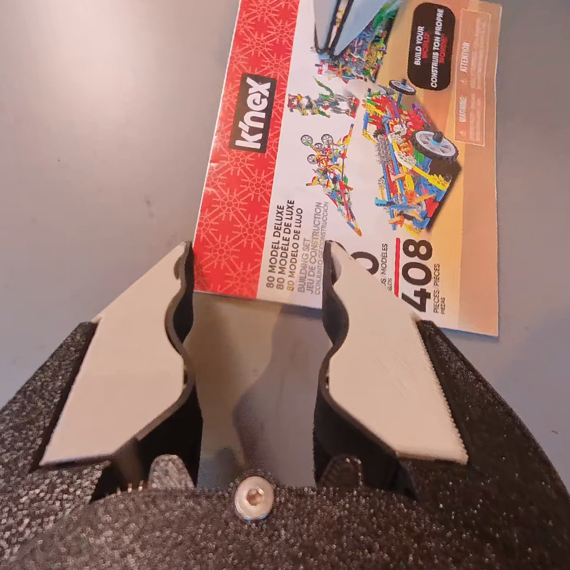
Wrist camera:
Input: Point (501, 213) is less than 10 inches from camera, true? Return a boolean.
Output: True
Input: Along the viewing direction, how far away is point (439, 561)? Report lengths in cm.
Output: ~4.7 centimetres.
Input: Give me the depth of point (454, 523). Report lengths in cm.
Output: ~5.4 centimetres.
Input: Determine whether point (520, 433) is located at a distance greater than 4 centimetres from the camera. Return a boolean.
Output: True
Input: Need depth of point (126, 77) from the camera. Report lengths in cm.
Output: ~16.4 centimetres.
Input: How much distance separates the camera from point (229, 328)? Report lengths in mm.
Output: ~148 millimetres.
